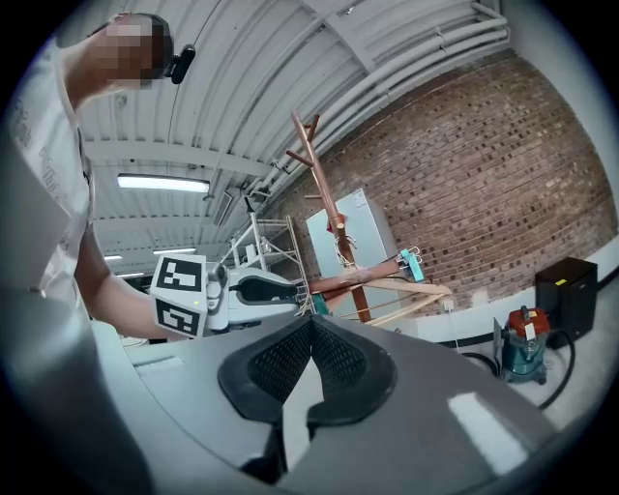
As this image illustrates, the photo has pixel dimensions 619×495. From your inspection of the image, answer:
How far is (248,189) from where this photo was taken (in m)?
2.331

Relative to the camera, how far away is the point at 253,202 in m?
2.566

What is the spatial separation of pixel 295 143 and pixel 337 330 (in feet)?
6.056

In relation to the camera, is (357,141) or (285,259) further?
(285,259)

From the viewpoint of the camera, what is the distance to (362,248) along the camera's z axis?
2.866 ft

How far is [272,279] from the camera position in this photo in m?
0.231

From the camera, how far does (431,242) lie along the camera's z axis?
1.055 metres

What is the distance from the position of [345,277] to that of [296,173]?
2.127m

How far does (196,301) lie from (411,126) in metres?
1.855

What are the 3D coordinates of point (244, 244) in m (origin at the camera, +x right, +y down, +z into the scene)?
(-1.140, 0.026, 2.307)

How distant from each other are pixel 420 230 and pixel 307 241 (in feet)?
4.683

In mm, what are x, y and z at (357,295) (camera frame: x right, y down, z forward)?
(121, 141, 366)

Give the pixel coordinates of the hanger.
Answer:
(377, 281)

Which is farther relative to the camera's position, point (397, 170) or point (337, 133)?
point (337, 133)

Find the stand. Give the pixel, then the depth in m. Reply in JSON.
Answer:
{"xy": [324, 198], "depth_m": 0.409}

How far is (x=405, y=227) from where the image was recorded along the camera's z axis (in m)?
1.205

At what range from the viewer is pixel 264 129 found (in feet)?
4.960

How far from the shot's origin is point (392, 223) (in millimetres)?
1287

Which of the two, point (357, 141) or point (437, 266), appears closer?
point (437, 266)
